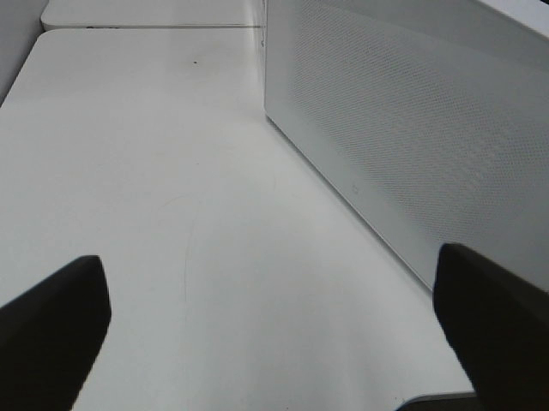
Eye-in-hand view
The surface at x=64, y=173 is farther from the camera than the microwave seen at x=411, y=145 by 14.8 cm.
The scene depth at the surface at x=213, y=198 is 46.7 cm.
The surface at x=383, y=124 appears at a camera distance of 35.8 cm.
The surface at x=262, y=241 has a depth from the camera of 43.1 cm.
Taking depth into account, the surface at x=383, y=124 and the surface at x=422, y=22 are 9.4 cm apart.
The scene depth at the surface at x=422, y=22 is 28.4 cm.
Seen from the camera, the surface at x=321, y=151 lies at a depth of 46.7 cm.
From the lens, the surface at x=106, y=87 is about 59.5 cm away.
